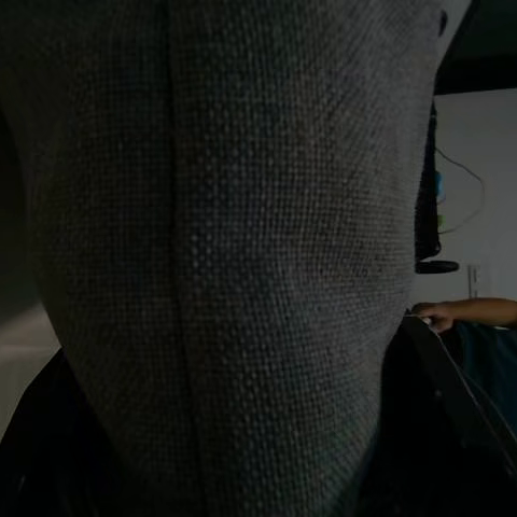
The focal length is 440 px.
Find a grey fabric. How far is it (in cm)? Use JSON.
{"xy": [220, 151], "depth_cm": 5.4}
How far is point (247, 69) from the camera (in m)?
0.054
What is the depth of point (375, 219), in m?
0.063
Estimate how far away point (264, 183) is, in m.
0.056
